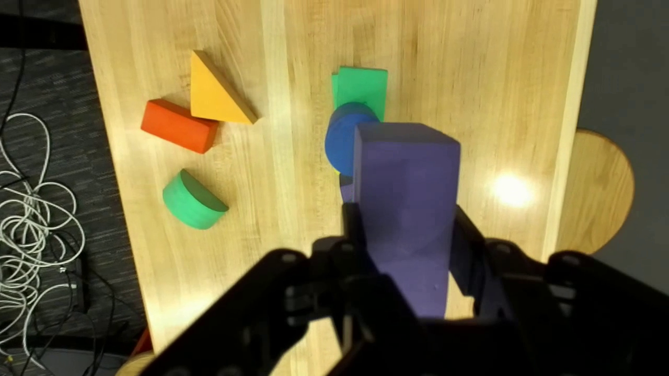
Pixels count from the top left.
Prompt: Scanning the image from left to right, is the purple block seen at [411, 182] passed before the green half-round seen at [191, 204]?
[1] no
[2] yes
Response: [1] no

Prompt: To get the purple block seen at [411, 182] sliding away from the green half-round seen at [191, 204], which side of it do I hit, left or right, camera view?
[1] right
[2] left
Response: [2] left

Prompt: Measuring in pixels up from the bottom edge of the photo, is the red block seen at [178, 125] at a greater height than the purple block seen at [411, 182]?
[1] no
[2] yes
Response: [2] yes

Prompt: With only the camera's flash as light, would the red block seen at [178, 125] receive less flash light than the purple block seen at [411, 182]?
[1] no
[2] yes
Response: [2] yes

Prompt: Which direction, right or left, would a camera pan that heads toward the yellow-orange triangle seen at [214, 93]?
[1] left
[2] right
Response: [1] left

